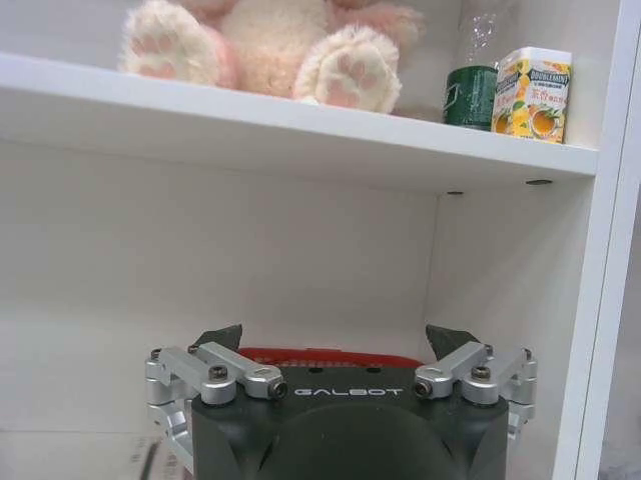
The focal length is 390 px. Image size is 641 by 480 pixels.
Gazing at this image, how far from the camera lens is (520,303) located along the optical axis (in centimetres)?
33.6

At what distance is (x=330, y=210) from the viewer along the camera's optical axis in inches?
19.19

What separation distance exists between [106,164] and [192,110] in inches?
10.77

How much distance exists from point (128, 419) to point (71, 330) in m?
0.125

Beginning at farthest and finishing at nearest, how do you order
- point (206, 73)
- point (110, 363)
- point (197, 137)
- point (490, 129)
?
1. point (110, 363)
2. point (490, 129)
3. point (197, 137)
4. point (206, 73)

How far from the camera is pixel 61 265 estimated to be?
0.445 m

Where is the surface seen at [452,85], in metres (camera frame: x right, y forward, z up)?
(0.129, 0.369, 0.150)

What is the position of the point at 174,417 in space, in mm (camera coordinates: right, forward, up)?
(-57, 157, -70)

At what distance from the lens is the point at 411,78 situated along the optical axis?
0.487m

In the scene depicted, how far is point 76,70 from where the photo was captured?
8.45 inches

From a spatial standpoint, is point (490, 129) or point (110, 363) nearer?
point (490, 129)

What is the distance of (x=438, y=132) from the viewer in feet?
0.826

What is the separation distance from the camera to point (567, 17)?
1.032 feet

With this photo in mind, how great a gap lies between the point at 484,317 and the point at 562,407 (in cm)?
11.4

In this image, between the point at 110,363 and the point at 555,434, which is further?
the point at 110,363

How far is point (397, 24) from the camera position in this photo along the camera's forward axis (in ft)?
1.141

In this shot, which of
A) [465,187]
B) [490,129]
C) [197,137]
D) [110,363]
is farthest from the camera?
[110,363]

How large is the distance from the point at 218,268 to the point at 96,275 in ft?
0.455

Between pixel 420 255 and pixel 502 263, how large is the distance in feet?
0.488

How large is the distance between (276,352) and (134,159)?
0.921 ft

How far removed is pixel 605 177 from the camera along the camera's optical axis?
0.275 metres

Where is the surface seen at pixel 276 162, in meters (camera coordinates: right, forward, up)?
(-0.037, 0.374, 0.077)

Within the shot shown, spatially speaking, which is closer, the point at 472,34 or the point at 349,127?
the point at 349,127
